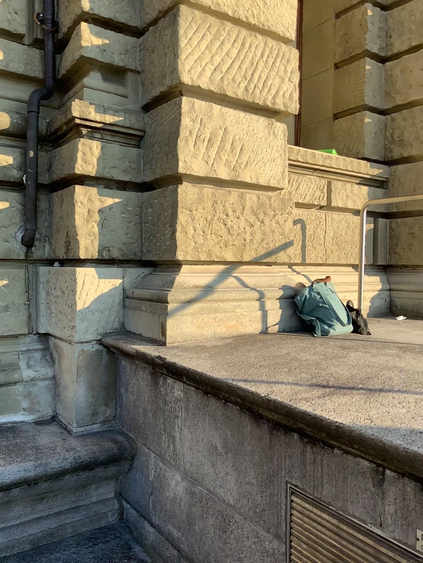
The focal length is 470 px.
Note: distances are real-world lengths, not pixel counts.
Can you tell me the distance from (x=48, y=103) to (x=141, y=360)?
6.32 ft

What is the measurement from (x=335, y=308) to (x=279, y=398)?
153 centimetres

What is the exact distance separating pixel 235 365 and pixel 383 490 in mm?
816

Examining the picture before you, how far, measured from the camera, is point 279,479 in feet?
5.81

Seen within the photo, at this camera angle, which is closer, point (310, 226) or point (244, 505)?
point (244, 505)

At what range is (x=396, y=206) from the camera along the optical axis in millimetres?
4445

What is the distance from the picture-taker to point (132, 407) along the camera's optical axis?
9.31 ft

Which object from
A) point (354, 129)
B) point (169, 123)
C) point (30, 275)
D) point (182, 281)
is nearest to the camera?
point (182, 281)

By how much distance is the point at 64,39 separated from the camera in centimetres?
314

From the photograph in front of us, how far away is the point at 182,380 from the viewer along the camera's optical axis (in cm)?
223

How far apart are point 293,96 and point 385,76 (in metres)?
1.94

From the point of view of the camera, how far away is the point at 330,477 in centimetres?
157

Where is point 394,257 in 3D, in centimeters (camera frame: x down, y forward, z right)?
(-17, 451, 177)

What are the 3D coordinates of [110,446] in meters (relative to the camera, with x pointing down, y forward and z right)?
(1.01, 2.75, -0.59)

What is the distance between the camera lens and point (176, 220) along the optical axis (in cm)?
271

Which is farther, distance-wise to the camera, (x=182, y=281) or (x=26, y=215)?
(x=26, y=215)

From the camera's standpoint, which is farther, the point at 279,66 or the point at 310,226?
the point at 310,226

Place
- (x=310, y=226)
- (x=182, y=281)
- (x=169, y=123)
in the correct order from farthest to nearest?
1. (x=310, y=226)
2. (x=169, y=123)
3. (x=182, y=281)

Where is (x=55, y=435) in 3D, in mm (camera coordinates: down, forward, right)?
(960, 2797, -931)

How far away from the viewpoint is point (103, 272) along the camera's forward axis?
2.89 meters

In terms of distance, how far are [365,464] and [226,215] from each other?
179 cm

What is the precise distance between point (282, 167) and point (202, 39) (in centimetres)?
93

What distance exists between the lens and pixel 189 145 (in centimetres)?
275
